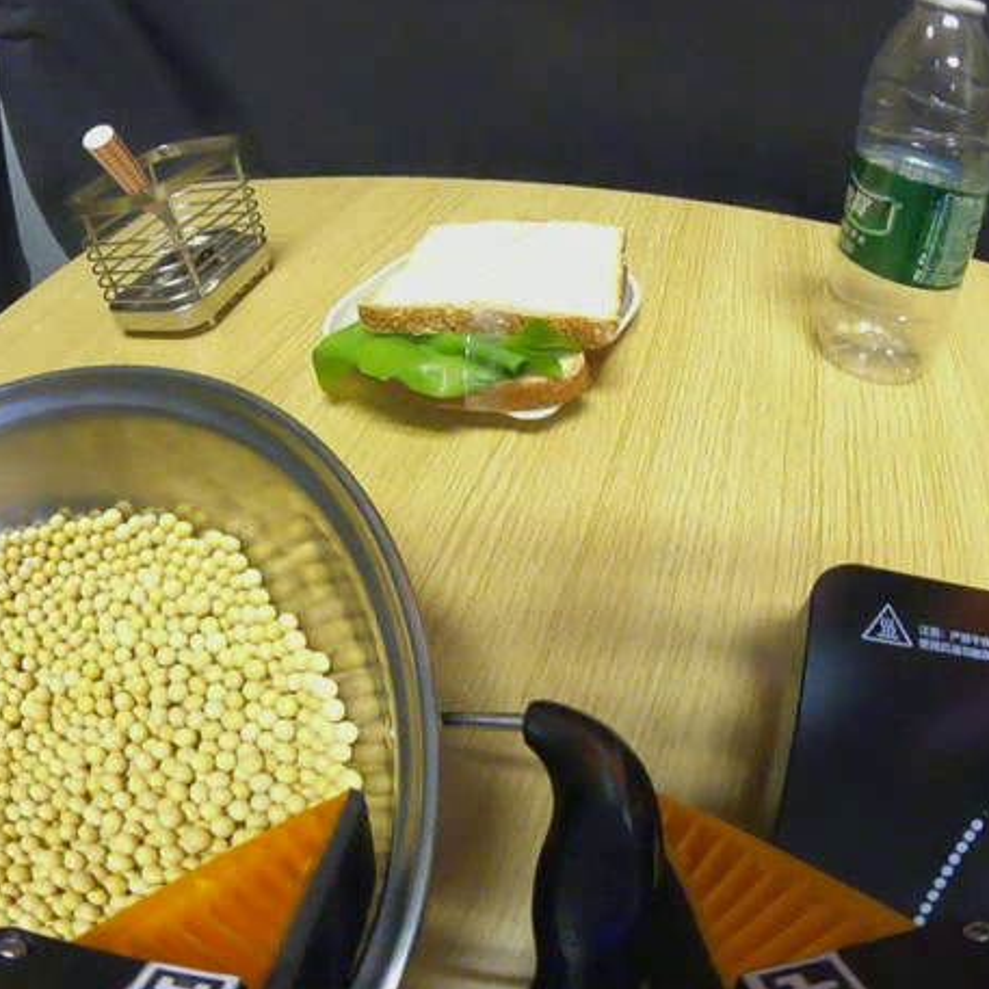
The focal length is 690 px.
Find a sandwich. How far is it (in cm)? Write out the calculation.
Position in the image: (492, 319)
Endpoints: (358, 315), (624, 315)
Span in the image = 624 - 358 = 266 px
Actual span: about 10.4 cm
Depth = focal length * actual span / span in the image = 690 * 10.4 / 266 = 27.0 cm
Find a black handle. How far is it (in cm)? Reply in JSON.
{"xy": [598, 864], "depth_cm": 9.7}
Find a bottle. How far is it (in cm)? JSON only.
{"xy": [935, 96], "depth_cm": 17.4}
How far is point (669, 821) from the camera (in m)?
0.119
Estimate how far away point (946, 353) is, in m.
0.298
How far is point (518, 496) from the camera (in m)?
0.252
